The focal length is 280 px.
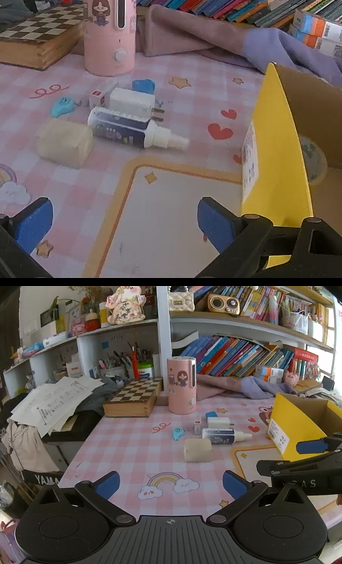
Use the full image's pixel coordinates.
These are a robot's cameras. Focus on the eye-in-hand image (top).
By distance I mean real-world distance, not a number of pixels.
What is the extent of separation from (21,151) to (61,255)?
14.7 centimetres

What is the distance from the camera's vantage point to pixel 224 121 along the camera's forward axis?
0.399 metres

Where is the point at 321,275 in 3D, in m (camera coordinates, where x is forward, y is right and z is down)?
(0.058, 0.039, 0.033)

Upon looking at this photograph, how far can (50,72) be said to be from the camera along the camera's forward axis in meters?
0.448

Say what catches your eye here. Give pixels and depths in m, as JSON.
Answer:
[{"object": "spray bottle", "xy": [129, 132], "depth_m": 0.319}, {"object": "beige roll", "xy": [65, 143], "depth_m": 0.290}, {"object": "yellow box", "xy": [277, 147], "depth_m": 0.221}]

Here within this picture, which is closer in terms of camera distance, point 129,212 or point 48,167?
point 129,212

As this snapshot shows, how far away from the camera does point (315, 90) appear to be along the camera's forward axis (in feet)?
0.939

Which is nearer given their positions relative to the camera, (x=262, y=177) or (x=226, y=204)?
(x=262, y=177)

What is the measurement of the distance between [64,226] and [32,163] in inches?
3.69

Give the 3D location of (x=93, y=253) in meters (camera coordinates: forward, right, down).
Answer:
(0.228, -0.065, 0.101)

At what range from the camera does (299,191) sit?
16.1 cm

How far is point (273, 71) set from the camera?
0.273 meters

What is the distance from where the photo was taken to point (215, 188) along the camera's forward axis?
30.6 centimetres

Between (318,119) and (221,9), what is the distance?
1.434 feet

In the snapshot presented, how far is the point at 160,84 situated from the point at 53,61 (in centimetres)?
20.0

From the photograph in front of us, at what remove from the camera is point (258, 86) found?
19.57 inches

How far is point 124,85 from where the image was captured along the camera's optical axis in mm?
440

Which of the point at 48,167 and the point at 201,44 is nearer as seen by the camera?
the point at 48,167
